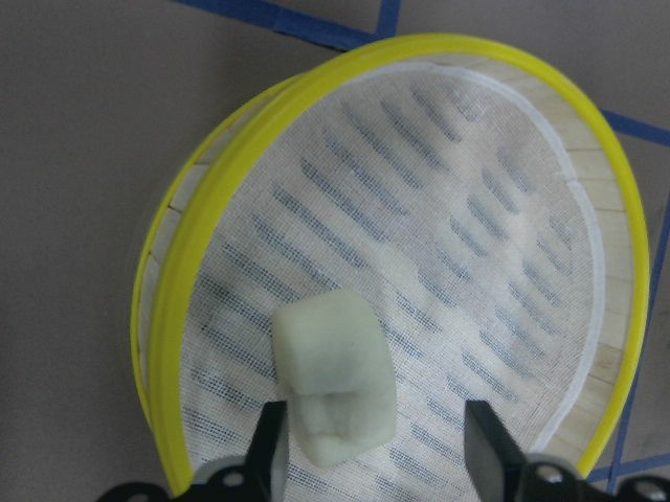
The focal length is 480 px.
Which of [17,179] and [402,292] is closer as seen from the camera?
[17,179]

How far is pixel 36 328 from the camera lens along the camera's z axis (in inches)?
6.87

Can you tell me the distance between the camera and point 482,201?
8.85 inches

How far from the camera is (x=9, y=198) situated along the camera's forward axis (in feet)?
0.540

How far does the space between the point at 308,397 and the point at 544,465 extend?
9.7 cm

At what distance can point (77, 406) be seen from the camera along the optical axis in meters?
0.185

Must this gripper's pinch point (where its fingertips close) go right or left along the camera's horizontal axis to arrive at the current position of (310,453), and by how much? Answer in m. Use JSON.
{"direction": "left", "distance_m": 0.024}

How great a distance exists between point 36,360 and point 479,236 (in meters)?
0.191

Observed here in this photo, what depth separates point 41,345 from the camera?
0.578 ft

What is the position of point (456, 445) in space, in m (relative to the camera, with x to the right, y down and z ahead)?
(0.059, 0.097, 0.241)

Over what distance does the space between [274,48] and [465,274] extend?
0.131m

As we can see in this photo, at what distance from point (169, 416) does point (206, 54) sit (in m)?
0.131

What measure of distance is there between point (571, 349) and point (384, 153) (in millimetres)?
143

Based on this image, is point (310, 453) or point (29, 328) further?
point (310, 453)

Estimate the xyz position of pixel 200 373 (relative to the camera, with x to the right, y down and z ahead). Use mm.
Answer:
(-51, 45, 177)

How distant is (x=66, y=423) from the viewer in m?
0.184

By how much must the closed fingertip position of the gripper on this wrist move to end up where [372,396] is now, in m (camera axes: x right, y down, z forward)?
(0.001, 0.001, 0.037)

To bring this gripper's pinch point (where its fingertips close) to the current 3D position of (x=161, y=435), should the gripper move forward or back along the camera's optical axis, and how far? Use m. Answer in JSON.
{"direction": "back", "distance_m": 0.020}

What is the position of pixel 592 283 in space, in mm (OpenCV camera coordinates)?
(126, 17, 241)

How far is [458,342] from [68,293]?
0.169 meters

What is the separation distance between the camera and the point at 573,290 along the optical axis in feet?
0.800

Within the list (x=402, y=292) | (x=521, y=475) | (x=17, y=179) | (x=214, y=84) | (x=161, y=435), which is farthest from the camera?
(x=402, y=292)

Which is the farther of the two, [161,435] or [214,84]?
[214,84]

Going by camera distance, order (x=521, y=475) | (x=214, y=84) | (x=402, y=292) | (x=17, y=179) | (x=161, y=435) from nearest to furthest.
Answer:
1. (x=521, y=475)
2. (x=161, y=435)
3. (x=17, y=179)
4. (x=214, y=84)
5. (x=402, y=292)

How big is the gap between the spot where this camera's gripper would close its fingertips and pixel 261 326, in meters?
0.057

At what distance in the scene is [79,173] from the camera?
17.3cm

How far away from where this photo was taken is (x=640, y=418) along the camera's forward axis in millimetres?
357
